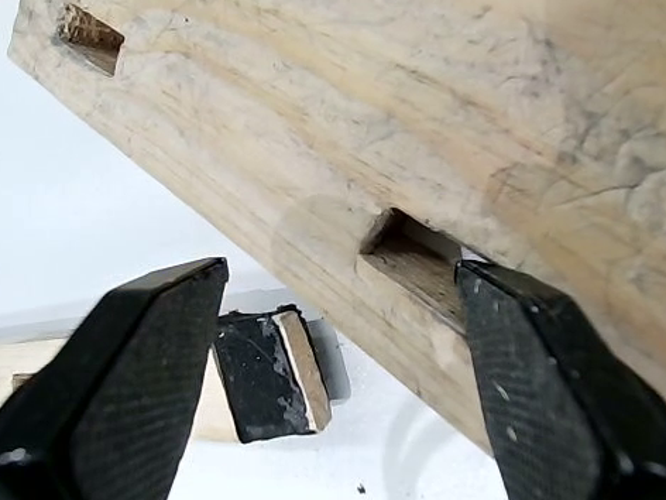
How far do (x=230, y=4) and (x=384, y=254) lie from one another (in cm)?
8.5

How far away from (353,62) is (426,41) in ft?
0.06

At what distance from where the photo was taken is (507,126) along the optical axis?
0.299 ft

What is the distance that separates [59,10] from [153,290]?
154 millimetres

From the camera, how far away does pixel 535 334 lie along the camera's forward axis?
0.06 metres

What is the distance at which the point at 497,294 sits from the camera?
0.07 m

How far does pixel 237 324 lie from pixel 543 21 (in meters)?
0.12

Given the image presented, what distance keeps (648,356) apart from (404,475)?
0.08 metres

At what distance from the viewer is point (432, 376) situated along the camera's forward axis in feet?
0.32

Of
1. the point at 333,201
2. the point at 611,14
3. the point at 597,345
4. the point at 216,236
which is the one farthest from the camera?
the point at 216,236

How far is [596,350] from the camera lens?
60mm

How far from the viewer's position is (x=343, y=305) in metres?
0.12

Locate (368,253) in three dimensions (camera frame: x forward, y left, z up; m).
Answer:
(0.112, -0.010, -0.001)

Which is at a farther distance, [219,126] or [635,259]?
[219,126]

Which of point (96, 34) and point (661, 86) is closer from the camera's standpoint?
point (661, 86)

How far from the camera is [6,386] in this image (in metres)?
0.20

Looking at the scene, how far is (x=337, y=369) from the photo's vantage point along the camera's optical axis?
0.14 meters

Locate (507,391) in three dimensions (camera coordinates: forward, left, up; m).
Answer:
(0.072, -0.030, -0.024)

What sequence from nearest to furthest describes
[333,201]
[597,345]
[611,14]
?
[597,345] < [611,14] < [333,201]

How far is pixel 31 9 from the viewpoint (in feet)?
0.58

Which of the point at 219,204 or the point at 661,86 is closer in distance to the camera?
the point at 661,86

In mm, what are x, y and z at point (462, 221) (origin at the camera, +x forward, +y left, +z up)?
(98, -30, 7)

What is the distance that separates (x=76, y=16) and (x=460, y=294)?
176mm
